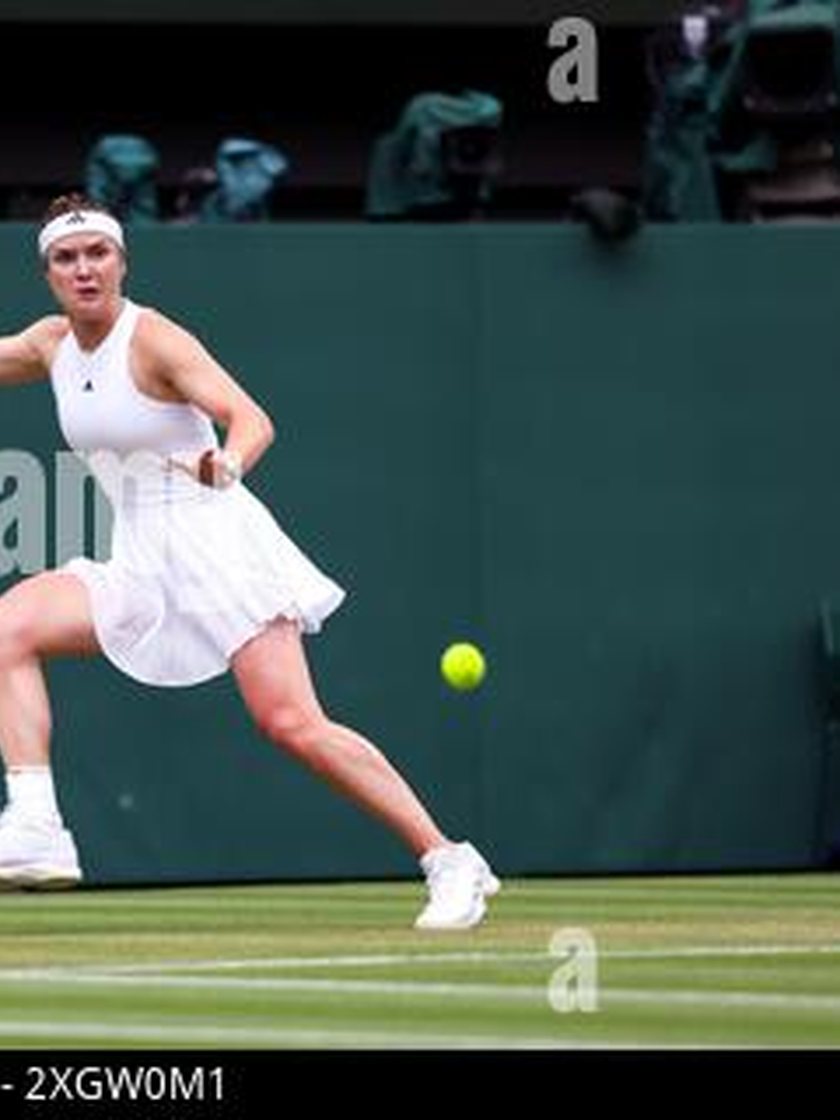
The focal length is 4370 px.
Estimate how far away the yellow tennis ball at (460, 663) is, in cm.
1643.8
